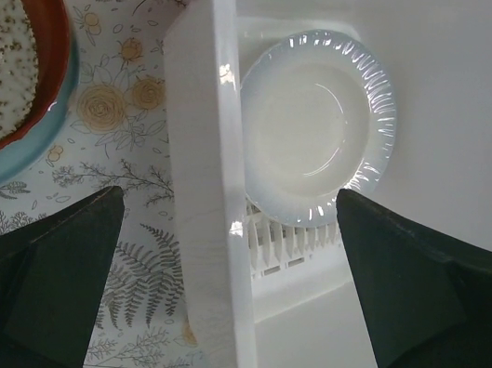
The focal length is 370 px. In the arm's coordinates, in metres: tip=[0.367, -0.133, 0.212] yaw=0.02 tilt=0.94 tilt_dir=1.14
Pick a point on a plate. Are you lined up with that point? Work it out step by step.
Plate: at (319, 111)
Where the gripper would land if lowered straight down: (118, 159)
Gap right in the image: about 0.187 m
Gap up in the image: about 0.045 m
Image right, in the arm's axes = (cos(yaw), sin(yaw)) = (cos(0.02), sin(0.02)) = (1.000, 0.020)
Image up, in the arm's axes = (-sin(yaw), cos(yaw)) = (-0.020, 1.000)
Move = gap right * image right + gap up * image up = 0.187 * (1.000, 0.020) + 0.045 * (-0.020, 1.000) = (0.186, 0.049) m
New position = tip + move = (0.367, -0.133) + (0.186, 0.049) = (0.553, -0.084) m
Length of the move = sqrt(0.186^2 + 0.049^2) = 0.192 m
Lined up (within 0.02 m)? 0.192 >= 0.02, so no
